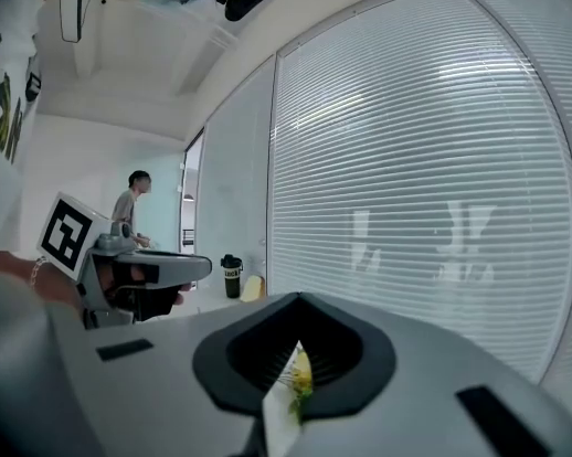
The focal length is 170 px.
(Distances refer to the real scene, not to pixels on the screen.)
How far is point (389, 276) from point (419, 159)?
0.34 m

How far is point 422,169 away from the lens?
1.105ft

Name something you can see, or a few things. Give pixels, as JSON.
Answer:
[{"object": "flowers", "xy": [302, 374]}, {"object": "person", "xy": [128, 209]}]

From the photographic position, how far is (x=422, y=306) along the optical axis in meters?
0.35

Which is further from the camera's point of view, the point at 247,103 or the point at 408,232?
the point at 247,103

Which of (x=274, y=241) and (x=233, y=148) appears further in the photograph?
(x=233, y=148)

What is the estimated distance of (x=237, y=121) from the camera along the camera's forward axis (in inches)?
39.86

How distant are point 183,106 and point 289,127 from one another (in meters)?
2.67

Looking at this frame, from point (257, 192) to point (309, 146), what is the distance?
0.35m

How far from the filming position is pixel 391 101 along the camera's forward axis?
370mm

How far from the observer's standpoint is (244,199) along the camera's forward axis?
2.973ft

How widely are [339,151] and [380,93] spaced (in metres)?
0.25

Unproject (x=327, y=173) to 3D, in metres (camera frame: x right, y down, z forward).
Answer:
(0.144, -0.192, 0.553)

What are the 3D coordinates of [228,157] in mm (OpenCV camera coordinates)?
(-409, -481, 1076)

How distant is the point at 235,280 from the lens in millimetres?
780

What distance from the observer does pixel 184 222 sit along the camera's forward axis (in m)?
2.18

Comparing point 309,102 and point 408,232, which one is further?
point 309,102

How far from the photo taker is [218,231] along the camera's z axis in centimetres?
114.3
